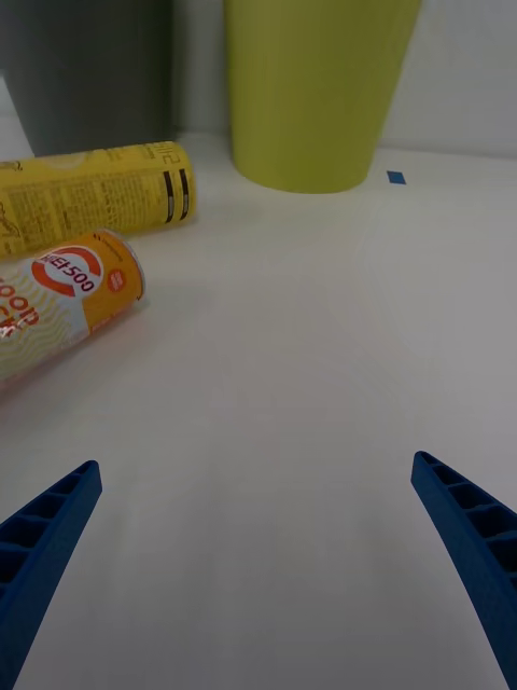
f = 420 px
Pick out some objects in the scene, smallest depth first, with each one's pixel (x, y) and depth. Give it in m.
1. orange and white can: [54, 300]; 0.217 m
2. yellow can: [49, 201]; 0.293 m
3. yellow-green bin: [312, 83]; 0.363 m
4. dark gray bin: [80, 74]; 0.376 m

